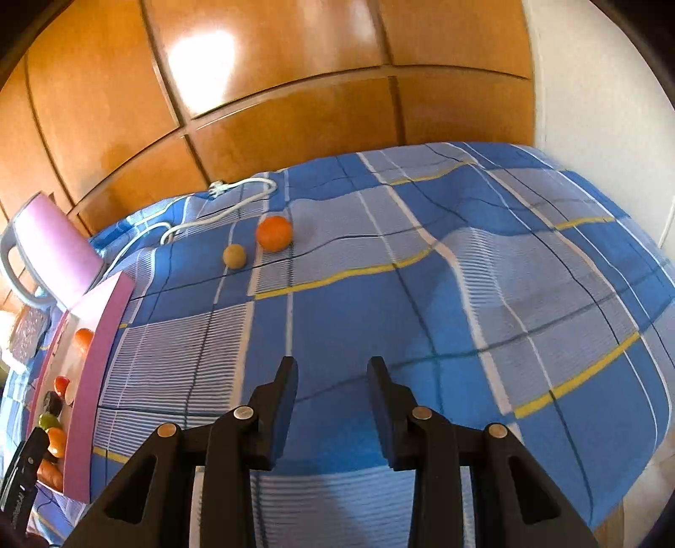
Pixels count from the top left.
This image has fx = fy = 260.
Where along the depth axis is the orange at (275, 231), counting from the camera?
[A] 25.4cm
[B] 11.7cm
Answer: A
Check whether the orange at (275, 231) measures more than 2cm from side to side.
[A] Yes
[B] No
Answer: A
Depth reading at the small yellow fruit at (235, 253)?
[A] 12.0cm
[B] 25.8cm
[C] 5.6cm
[D] 55.5cm
Answer: B
